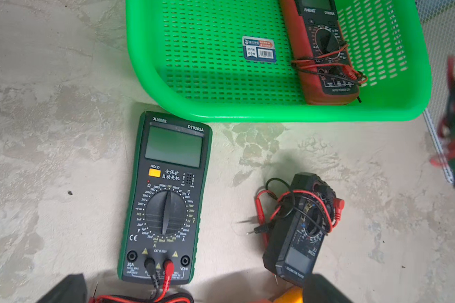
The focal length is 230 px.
### From which side of the photo should a sideways-moving cover start so that the green meter seen at (166, 197) stays visible longer than the red meter seen at (318, 40), left or right?
1: left 2: right
2

### Reading across the image the way English is read, which one comes later, the green meter seen at (166, 197) or the red meter seen at (318, 40)?
1: the green meter 2: the red meter
2

